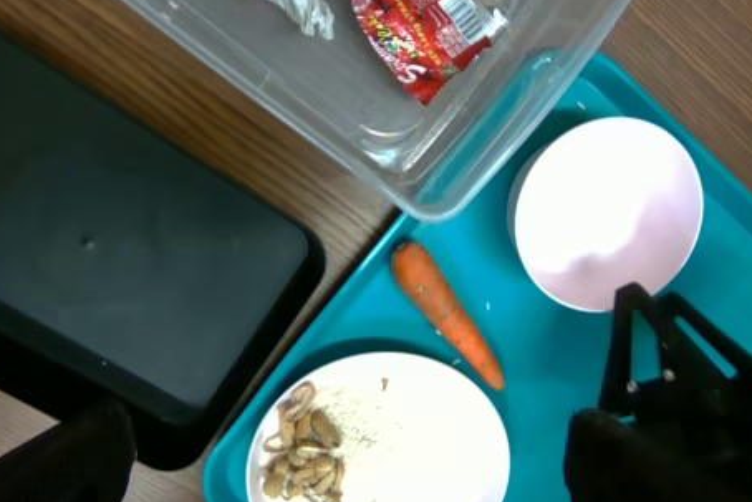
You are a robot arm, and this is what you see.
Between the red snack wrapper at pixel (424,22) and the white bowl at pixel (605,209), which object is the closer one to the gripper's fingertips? the red snack wrapper
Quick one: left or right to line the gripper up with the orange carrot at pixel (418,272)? right
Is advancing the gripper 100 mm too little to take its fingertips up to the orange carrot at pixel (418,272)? yes
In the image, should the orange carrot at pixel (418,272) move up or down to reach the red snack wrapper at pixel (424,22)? up
